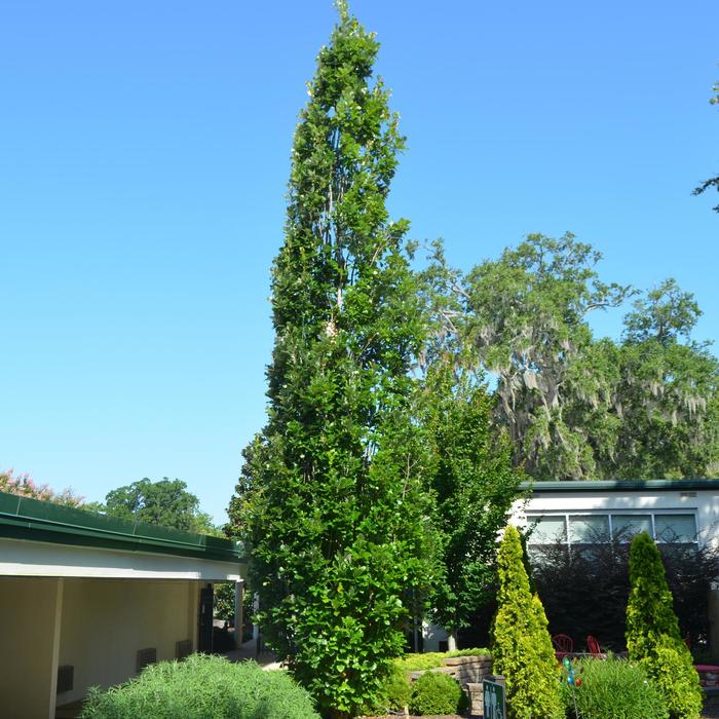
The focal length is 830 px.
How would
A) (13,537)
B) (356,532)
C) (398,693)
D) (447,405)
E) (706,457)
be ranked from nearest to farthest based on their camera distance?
(13,537), (356,532), (398,693), (447,405), (706,457)

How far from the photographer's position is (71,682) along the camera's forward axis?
18.0 meters

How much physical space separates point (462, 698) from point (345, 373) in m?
6.80

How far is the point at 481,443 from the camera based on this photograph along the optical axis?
65.5 feet

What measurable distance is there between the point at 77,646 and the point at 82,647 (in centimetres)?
27

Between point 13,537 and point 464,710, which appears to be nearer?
point 13,537

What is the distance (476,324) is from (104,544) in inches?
1049

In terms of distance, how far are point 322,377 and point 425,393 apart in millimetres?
8394

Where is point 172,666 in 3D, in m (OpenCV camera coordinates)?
(-2.17, 3.55, 9.55)

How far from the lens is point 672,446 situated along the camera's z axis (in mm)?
37500

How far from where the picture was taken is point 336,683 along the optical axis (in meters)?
11.1

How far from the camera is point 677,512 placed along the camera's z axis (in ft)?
74.4

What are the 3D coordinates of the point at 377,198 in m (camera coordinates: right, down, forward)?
(0.29, -2.59, 13.30)

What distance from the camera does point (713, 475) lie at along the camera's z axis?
127ft

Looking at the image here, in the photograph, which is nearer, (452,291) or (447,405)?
(447,405)

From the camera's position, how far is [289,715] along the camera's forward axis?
8.74 m

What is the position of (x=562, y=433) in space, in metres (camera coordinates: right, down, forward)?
(8.52, 3.13, 34.66)

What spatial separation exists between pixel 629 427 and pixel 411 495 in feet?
93.0

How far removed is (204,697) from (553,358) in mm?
29686

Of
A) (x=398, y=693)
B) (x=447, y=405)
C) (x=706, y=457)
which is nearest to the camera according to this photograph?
(x=398, y=693)

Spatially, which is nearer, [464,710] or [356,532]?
[356,532]

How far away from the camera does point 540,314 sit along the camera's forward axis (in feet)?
119

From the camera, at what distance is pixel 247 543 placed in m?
12.6
